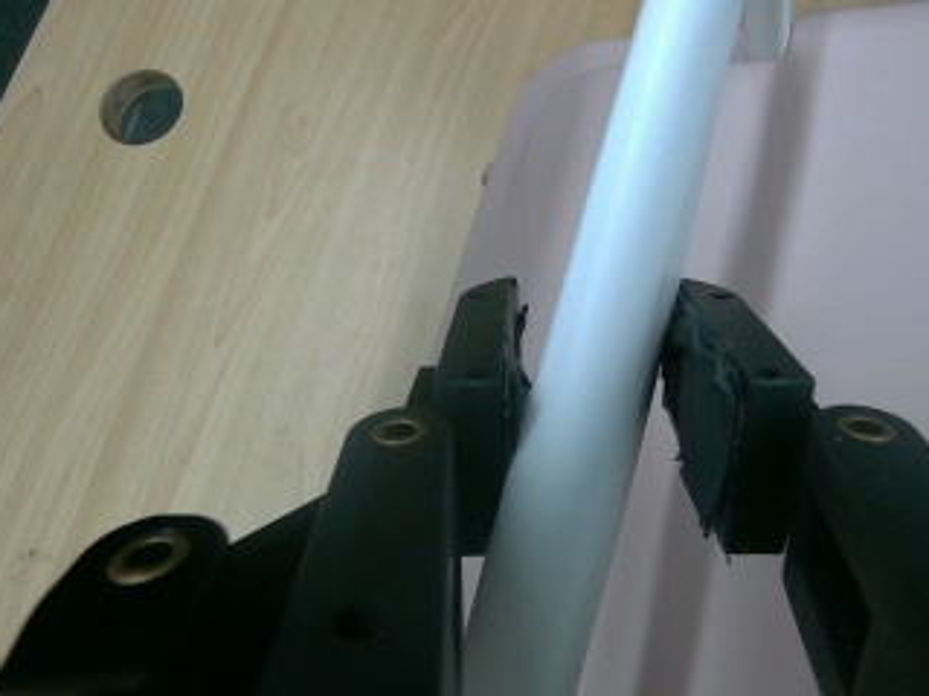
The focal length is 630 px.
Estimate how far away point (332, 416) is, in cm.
32.8
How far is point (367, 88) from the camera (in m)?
0.367
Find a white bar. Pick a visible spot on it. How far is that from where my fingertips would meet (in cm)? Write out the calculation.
Where the fingertips would meet: pixel (579, 321), depth ≈ 10.8 cm
White bar: pixel (570, 474), depth ≈ 8.9 cm
Ahead = object depth - fingertip depth = 8.9 - 10.8 = -1.9 cm
Right of the fingertips ≈ -0.2 cm
Down from the fingertips ≈ 2.2 cm
Straight-line distance = √(ahead² + right² + down²) = √((-1.9)² + (-0.2)² + 2.2²) = 2.9 cm
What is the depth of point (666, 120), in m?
0.101
